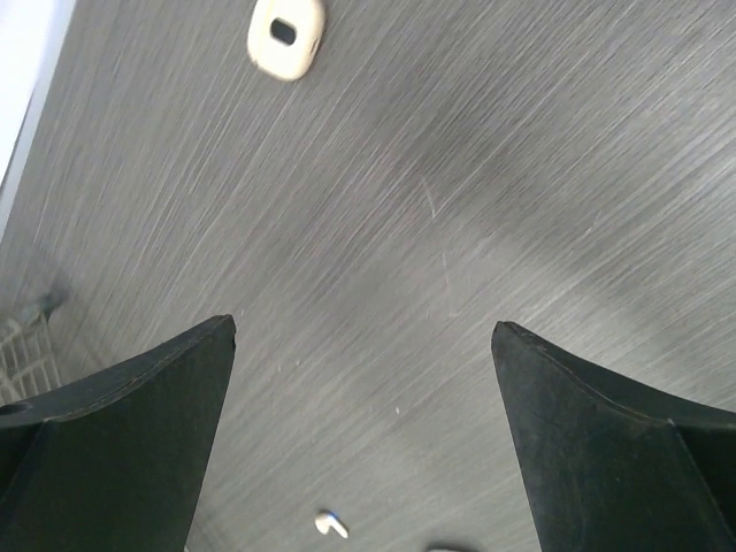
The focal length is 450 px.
> Tell me which way, left or right, the TCP should go for the cream charging case at (284, 33).
left
> How far off is the cream charging case at (284, 33) from whoever took this picture? (in mm) Leave out the unit.
270
